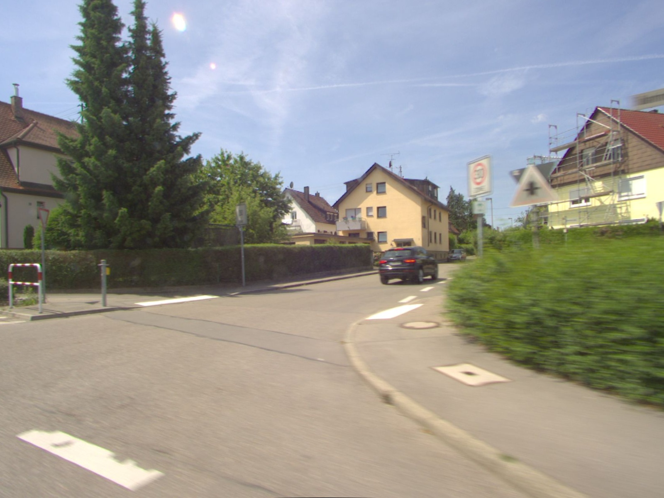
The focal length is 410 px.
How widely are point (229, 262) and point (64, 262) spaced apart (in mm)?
6204

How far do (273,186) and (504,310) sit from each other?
72.9ft

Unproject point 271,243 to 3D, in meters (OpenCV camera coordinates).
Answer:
(-3.54, -0.28, 23.49)

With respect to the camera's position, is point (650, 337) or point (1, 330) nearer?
point (650, 337)

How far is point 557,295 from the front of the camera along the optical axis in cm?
444

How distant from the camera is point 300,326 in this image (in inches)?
330

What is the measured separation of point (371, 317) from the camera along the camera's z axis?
9010 mm

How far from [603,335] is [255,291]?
44.2ft

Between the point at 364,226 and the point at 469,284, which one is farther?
the point at 364,226

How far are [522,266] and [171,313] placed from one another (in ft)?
28.0

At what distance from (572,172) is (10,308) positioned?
3441 centimetres

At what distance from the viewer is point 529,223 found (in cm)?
3015

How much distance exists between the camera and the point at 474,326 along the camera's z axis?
6.42 m

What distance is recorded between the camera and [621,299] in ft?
12.9

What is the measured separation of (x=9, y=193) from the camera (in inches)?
875

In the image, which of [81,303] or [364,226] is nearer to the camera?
[81,303]

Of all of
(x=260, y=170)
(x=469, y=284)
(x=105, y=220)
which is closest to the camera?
(x=469, y=284)

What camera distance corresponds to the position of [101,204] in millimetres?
15538

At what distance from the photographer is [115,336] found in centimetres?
754

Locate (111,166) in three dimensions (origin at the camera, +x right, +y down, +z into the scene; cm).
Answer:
(-837, -301, 1531)

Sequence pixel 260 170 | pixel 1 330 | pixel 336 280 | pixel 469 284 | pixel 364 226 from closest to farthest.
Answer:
pixel 469 284, pixel 1 330, pixel 336 280, pixel 260 170, pixel 364 226

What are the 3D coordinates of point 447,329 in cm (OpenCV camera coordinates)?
(197, 132, 699)

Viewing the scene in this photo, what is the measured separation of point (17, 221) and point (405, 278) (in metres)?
21.6
